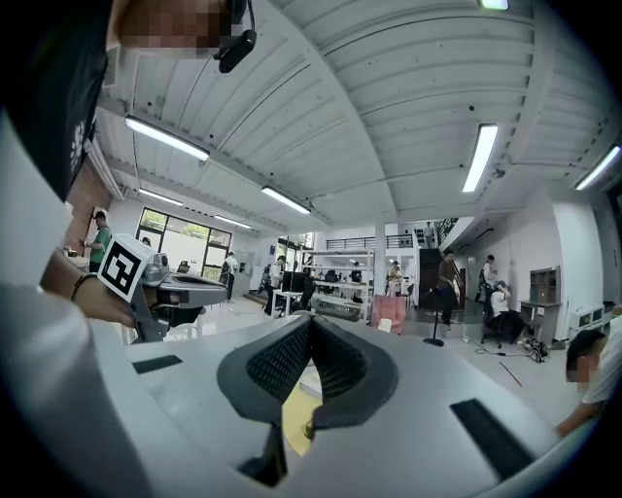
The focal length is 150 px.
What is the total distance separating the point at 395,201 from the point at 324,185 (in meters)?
1.612

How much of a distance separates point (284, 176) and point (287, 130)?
1.032 metres

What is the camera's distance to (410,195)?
2566 mm

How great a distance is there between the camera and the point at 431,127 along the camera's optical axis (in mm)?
1148

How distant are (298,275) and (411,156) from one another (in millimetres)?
3138

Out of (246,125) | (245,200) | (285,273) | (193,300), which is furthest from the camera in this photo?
(245,200)

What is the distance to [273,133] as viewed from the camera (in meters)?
1.640

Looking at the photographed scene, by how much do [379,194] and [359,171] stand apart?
0.804 m

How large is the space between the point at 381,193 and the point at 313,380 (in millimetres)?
3060

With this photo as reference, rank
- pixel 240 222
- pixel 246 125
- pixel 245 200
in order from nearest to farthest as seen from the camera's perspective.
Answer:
pixel 246 125, pixel 245 200, pixel 240 222

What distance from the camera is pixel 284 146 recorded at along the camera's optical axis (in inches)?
73.36

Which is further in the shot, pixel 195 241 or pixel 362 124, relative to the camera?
pixel 195 241

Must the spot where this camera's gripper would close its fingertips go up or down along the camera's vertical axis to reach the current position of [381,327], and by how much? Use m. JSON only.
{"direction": "down", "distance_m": 0.641}

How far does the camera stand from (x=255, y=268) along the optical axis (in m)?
5.747

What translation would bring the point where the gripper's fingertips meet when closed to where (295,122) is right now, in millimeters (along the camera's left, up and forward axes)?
(184, 1514, 1347)

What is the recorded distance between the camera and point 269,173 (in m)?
2.520

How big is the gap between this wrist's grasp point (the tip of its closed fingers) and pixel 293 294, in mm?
3200

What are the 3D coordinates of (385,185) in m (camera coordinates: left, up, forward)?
(-1.179, 0.964, 2.145)

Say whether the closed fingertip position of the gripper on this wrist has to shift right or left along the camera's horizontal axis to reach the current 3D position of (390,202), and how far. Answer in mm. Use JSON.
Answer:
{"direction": "right", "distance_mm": 1544}

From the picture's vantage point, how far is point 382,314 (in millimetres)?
2744

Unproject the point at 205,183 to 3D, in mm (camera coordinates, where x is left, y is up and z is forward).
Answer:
(2460, 1430, 2843)

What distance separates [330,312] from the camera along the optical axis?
7.233ft

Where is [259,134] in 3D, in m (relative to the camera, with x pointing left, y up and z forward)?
(0.697, 1.480, 1.653)

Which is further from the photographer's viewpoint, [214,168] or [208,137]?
[214,168]

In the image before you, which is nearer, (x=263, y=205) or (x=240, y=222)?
(x=263, y=205)

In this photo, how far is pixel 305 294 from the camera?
3.154m

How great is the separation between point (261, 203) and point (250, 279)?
11.107 ft
